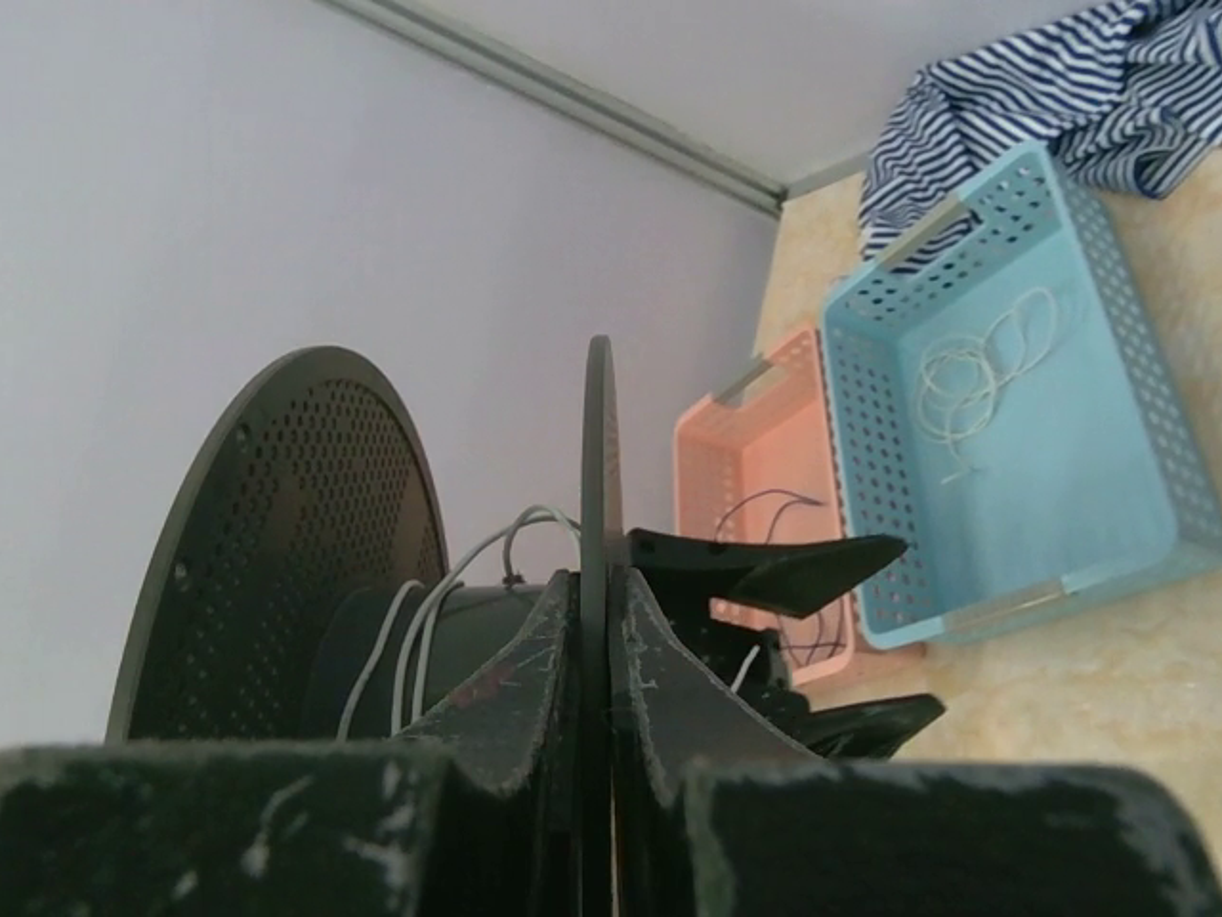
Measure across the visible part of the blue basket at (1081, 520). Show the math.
Physical span ≈ 21.6 cm
Opposite edges: (837, 458), (1156, 342)
Span in pixels = √((1156 − 837)² + (458 − 342)²) = 339 px
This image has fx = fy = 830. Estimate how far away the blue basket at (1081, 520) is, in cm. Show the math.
Depth = focal length × physical span / span in pixels = 830 × 21.6 / 339 = 52.9 cm
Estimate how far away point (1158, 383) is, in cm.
47.5
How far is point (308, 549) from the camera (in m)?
0.168
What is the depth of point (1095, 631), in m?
0.505
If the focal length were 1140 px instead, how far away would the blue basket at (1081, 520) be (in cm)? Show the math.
Depth = focal length × physical span / span in pixels = 1140 × 21.6 / 339 = 72.6 cm
